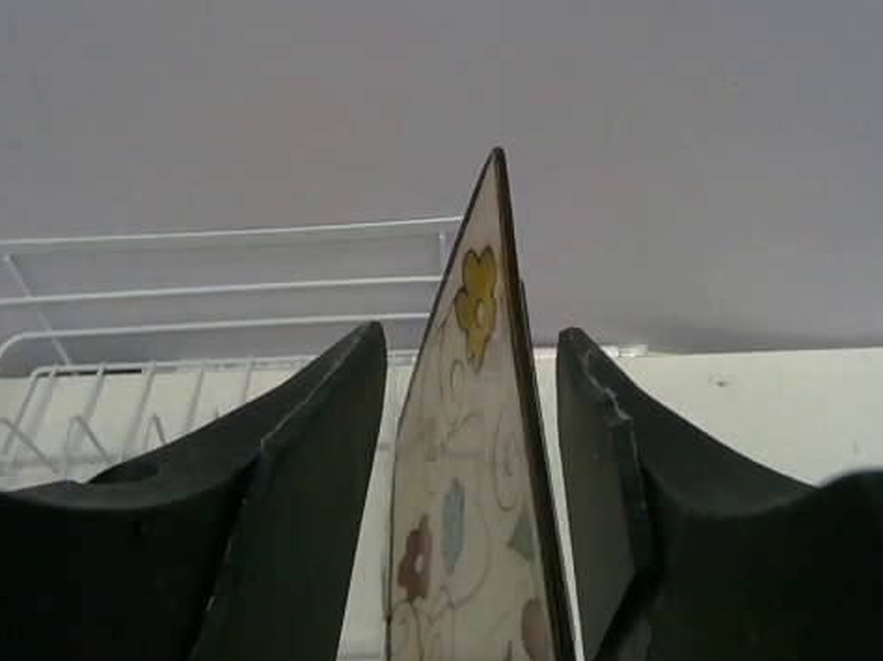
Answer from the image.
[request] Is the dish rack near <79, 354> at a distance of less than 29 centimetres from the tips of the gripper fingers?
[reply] No
